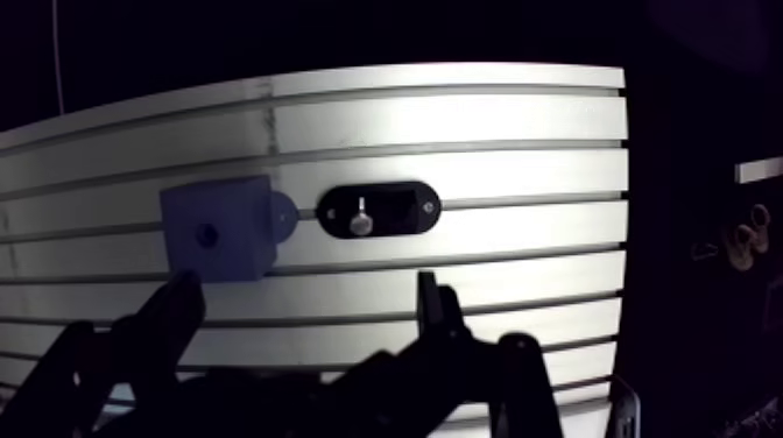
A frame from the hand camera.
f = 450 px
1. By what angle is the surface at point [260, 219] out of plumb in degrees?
1
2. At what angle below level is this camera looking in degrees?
80
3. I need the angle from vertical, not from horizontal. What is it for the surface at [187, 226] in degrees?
90
